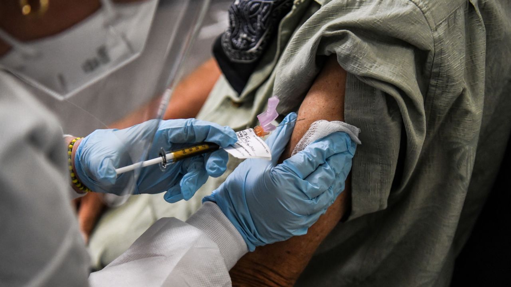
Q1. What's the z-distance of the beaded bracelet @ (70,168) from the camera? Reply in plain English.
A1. From the viewpoint of this photo, the beaded bracelet @ (70,168) is 0.459m away.

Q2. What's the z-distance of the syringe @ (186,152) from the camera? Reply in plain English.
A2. From the viewpoint of this photo, the syringe @ (186,152) is 0.455m away.

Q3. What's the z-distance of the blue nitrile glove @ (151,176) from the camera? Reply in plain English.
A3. From the viewpoint of this photo, the blue nitrile glove @ (151,176) is 0.489m away.

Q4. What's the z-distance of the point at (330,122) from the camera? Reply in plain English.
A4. From the viewpoint of this photo, the point at (330,122) is 0.468m away.

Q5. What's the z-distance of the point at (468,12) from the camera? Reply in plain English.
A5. From the viewpoint of this photo, the point at (468,12) is 0.465m away.

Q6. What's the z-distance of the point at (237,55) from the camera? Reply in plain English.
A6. From the viewpoint of this photo, the point at (237,55) is 0.604m away.

